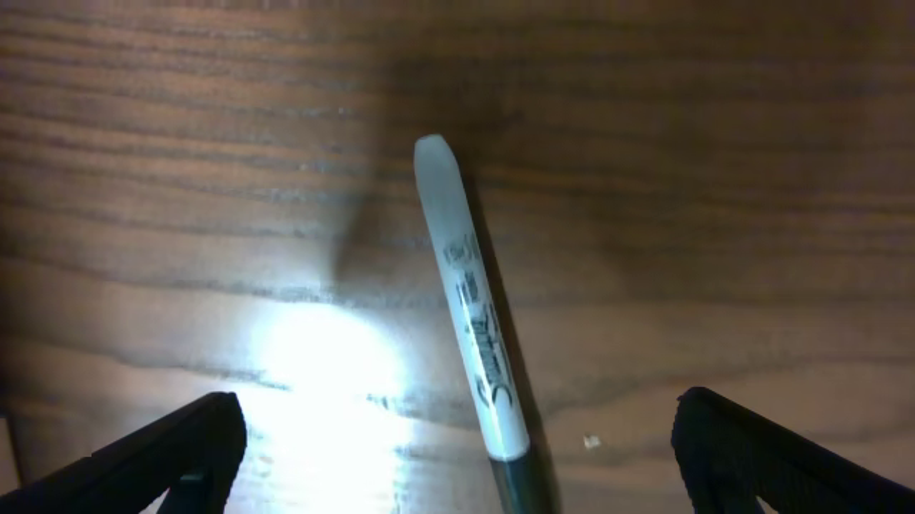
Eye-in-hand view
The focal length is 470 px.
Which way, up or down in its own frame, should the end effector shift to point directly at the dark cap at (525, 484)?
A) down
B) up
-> A
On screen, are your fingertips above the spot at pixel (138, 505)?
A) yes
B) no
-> A
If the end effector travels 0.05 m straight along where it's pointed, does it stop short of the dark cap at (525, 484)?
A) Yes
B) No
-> B
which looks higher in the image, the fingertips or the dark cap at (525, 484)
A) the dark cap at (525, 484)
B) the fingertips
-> B
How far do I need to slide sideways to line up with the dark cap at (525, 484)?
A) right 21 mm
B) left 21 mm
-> A
